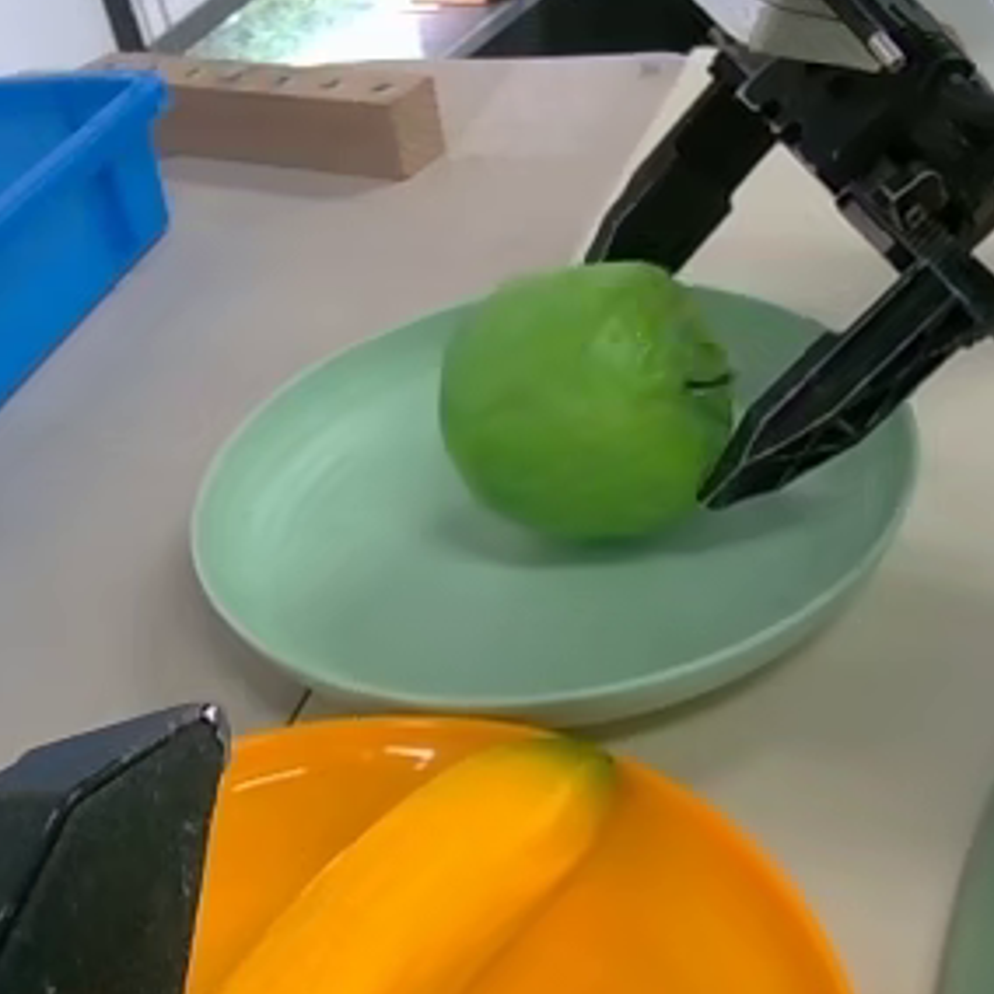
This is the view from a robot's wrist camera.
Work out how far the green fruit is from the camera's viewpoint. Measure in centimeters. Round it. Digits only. 32
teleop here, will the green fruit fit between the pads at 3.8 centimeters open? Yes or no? no
